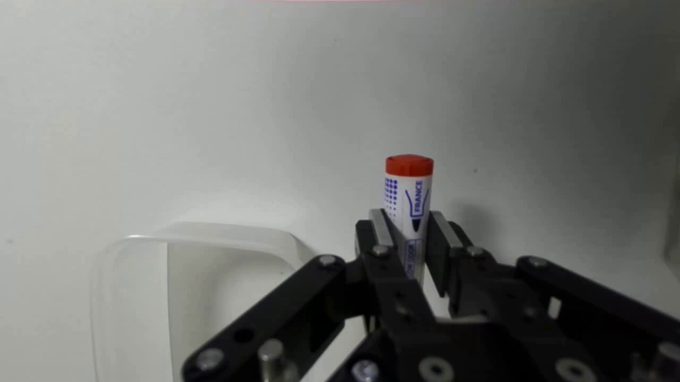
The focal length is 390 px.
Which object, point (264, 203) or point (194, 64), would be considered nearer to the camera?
point (194, 64)

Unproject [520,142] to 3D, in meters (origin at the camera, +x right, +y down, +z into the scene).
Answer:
(0.103, -0.029, 0.224)

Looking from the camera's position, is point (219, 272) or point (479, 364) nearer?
point (479, 364)

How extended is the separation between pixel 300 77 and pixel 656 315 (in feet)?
0.594

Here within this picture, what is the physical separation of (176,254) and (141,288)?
3.4 cm

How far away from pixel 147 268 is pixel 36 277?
7.0 cm

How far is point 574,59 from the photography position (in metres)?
0.213

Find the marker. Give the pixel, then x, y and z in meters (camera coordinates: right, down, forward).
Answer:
[408, 193], at (0.027, 0.001, 0.158)

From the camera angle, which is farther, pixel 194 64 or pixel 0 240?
pixel 0 240

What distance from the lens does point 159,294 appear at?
24.8 cm

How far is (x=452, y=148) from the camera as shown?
225 mm

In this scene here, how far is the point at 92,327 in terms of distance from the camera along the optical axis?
0.836ft

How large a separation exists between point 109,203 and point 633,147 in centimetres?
30.9

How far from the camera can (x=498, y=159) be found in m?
0.227

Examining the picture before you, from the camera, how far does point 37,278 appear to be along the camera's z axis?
24.5cm

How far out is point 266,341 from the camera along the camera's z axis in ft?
0.293

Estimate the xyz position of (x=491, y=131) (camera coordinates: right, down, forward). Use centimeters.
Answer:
(8.5, -3.5, 22.3)

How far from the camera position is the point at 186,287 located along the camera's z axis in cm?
24.7
